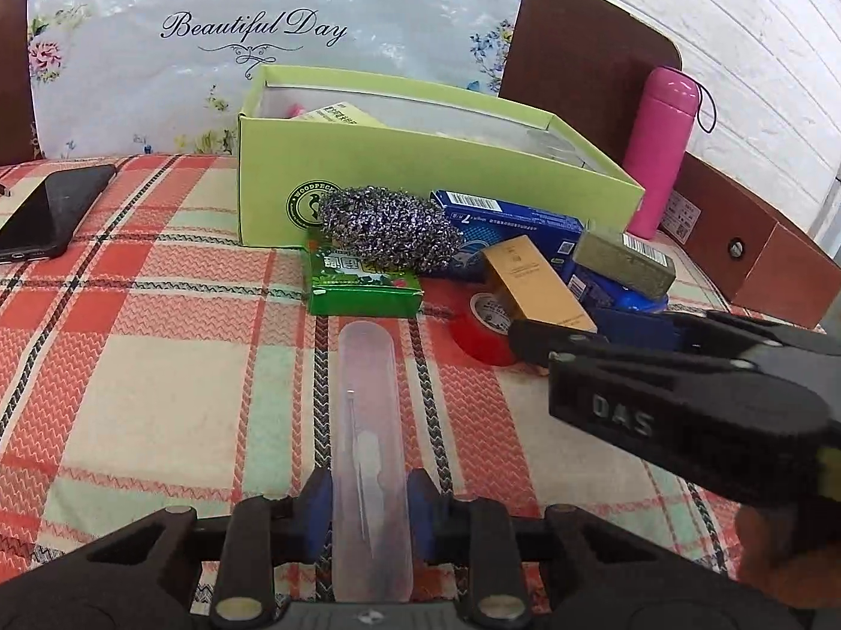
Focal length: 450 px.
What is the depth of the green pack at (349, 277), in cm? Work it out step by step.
True size ≈ 6.1 cm
Edges: (305, 276), (417, 280)
Size in the image = √((417 - 305)² + (280 - 276)²) = 112 px
Depth = focal length × true size / size in the image = 450 × 6.1 / 112 = 24.5 cm
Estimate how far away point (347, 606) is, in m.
0.061
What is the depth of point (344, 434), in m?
0.162
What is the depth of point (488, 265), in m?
0.241
